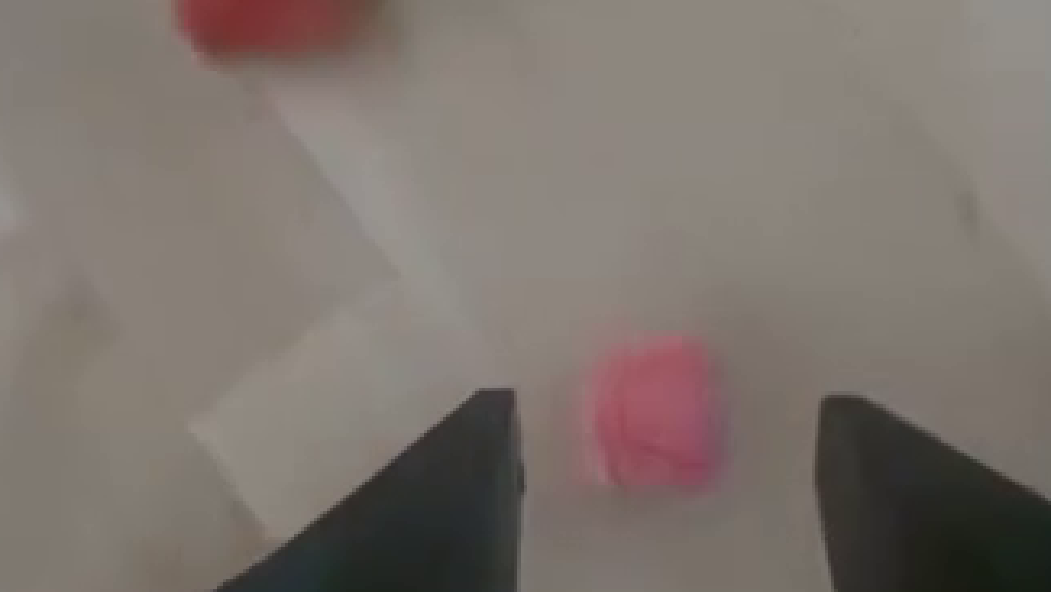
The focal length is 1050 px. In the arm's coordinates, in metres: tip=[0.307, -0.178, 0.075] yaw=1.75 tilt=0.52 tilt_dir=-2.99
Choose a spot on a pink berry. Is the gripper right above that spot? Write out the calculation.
Pink berry: at (651, 412)
Where the gripper would land: (626, 464)
Error right in the picture: about 0.005 m
Error up in the picture: about 0.009 m
Picture right, in the arm's axes = (cos(yaw), sin(yaw)) = (cos(1.75), sin(1.75)) = (-0.178, 0.984)
Picture up, in the arm's axes = (-sin(yaw), cos(yaw)) = (-0.984, -0.178)
Move = error right * picture right + error up * picture up = 0.005 * (-0.178, 0.984) + 0.009 * (-0.984, -0.178) = (-0.010, 0.003) m
New position = tip + move = (0.307, -0.178) + (-0.010, 0.003) = (0.297, -0.175) m
Length of the move = sqrt((-0.010)^2 + 0.003^2) = 0.010 m
Lined up (within 0.02 m)? 0.010 < 0.02, so yes
